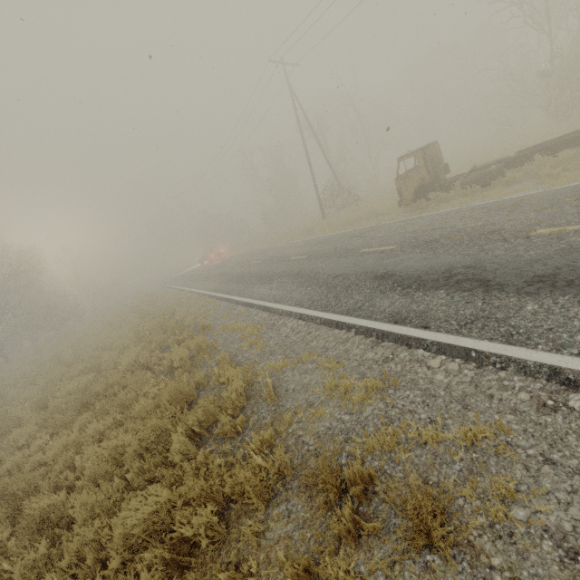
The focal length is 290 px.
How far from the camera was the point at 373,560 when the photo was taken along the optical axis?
2.37 metres

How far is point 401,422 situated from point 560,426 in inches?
55.4

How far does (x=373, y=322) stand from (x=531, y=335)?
2.39 meters

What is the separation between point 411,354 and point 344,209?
2125cm

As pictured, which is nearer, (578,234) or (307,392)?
(307,392)

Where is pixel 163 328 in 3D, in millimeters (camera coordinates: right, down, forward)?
(-5364, 1634, 12305)

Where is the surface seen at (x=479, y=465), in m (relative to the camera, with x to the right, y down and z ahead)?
(1.75, 1.62, 2.68)

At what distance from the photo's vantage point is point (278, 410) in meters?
4.59

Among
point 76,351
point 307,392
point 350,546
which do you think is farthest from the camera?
point 76,351

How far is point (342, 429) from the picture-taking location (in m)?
3.73

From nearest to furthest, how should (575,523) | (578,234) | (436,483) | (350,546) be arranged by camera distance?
(575,523) < (350,546) < (436,483) < (578,234)

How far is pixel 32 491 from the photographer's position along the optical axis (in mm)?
5098

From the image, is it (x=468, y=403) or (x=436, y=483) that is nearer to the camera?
(x=436, y=483)

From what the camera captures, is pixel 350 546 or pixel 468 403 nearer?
pixel 350 546

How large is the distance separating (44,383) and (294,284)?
34.8 ft

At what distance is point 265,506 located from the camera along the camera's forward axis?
3.22m

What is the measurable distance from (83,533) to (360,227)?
14190mm

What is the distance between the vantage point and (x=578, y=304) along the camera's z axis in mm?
3656

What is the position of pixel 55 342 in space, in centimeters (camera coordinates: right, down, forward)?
(-1988, 442, 2461)

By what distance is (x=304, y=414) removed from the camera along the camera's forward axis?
4273 mm

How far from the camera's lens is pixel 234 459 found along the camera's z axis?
4.06m

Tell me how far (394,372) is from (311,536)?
233 centimetres
